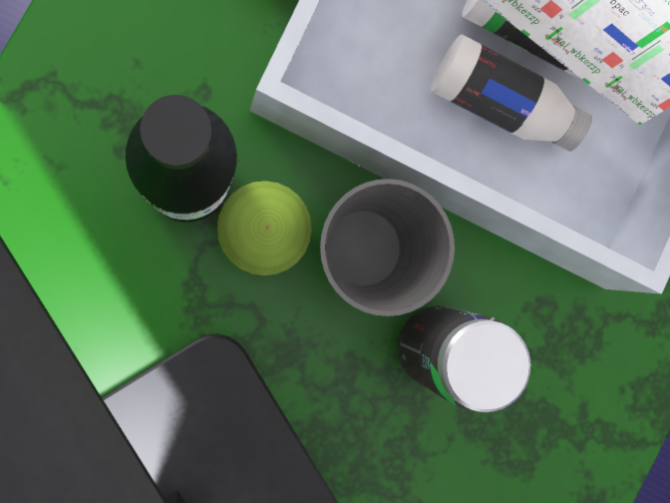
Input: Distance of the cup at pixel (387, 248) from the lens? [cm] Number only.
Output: 58.3
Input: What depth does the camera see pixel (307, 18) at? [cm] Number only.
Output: 50.2
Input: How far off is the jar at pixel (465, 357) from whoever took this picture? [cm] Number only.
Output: 48.2
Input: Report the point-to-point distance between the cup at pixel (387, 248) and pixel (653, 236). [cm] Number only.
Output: 18.4
